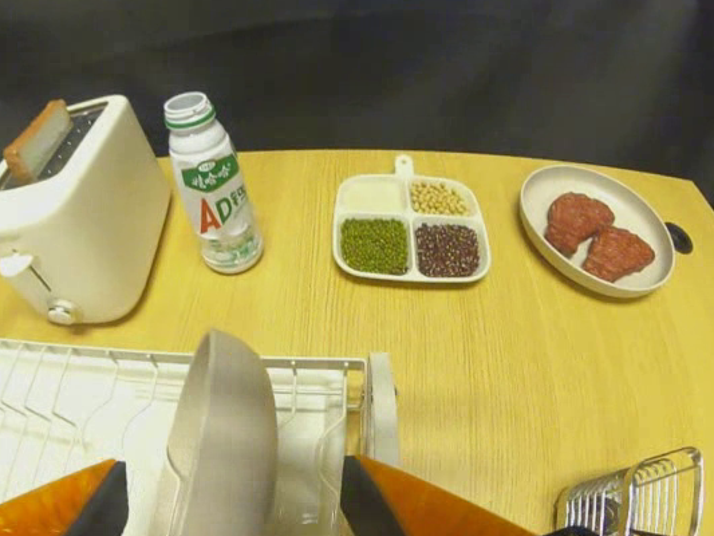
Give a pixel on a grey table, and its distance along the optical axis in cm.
can't see any grey table
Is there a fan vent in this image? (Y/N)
N
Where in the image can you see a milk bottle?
(212,184)
